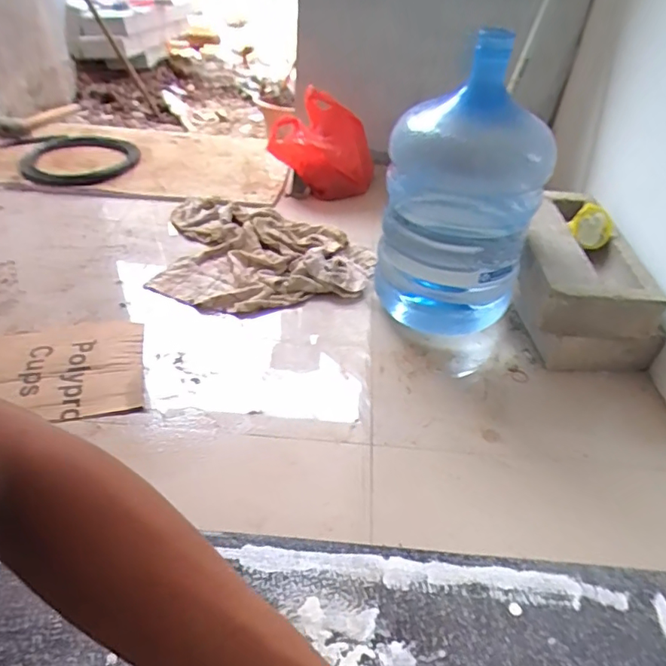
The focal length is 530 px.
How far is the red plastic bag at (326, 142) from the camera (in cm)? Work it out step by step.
Endpoints: (285, 115), (363, 194)
Real size ≈ 29.8 cm
Size in the image = sqrt((363 - 285)^2 + (194 - 115)^2) = 111 px
Depth = focal length * real size / size in the image = 530 * 29.8 / 111 = 142.3 cm
